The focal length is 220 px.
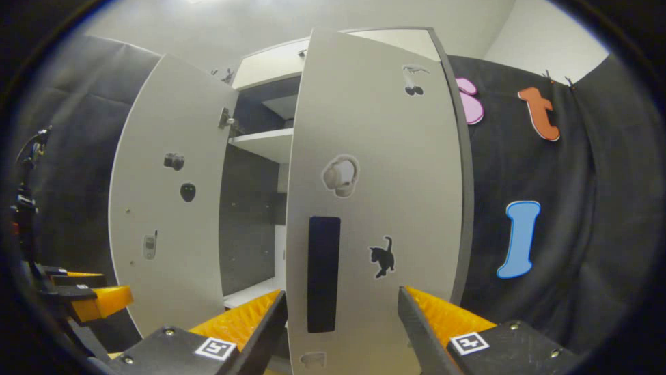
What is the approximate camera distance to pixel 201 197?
39.5 centimetres

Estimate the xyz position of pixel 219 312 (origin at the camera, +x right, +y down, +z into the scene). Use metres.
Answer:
(-0.278, 0.334, 0.393)

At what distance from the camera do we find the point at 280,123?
67.9cm

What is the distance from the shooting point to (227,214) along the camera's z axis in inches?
18.97

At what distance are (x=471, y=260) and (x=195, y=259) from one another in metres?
0.751

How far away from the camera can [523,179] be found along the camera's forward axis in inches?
19.85

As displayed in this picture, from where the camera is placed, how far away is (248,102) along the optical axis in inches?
20.53

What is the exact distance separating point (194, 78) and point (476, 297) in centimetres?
103.6

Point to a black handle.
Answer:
(324, 274)

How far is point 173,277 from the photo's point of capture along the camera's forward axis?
298 mm

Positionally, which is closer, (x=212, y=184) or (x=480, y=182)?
(x=212, y=184)

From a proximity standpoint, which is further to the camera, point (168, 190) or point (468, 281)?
point (468, 281)

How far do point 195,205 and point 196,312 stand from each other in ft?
0.863

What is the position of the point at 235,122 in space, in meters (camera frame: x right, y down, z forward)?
(-0.236, -0.181, 0.473)

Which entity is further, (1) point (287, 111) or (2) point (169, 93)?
(1) point (287, 111)

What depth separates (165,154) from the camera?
307 millimetres

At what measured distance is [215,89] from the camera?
0.403 meters

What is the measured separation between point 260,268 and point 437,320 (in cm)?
61.0
